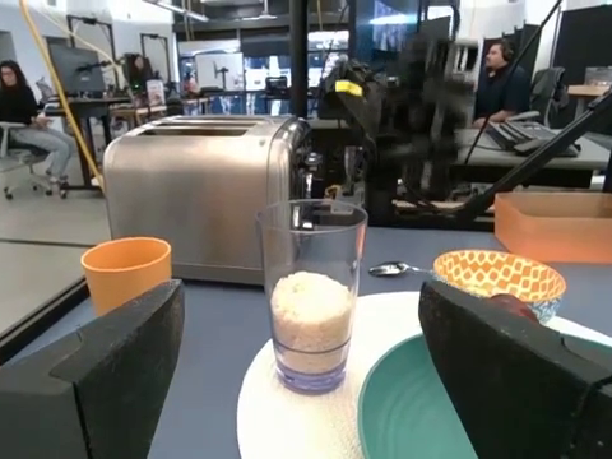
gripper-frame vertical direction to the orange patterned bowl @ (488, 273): down
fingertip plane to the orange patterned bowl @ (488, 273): 34 cm
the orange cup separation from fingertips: 27 cm
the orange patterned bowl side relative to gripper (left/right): right
